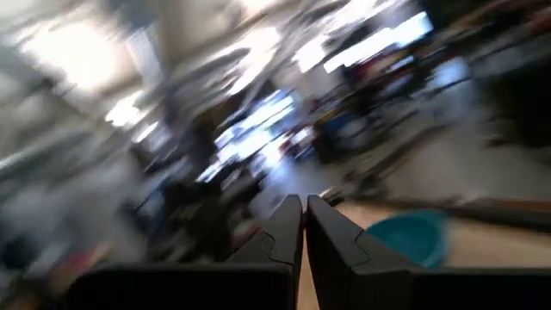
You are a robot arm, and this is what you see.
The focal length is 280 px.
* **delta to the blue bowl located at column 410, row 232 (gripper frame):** 18.0 centimetres right, 18.8 centimetres down, 24.0 centimetres forward
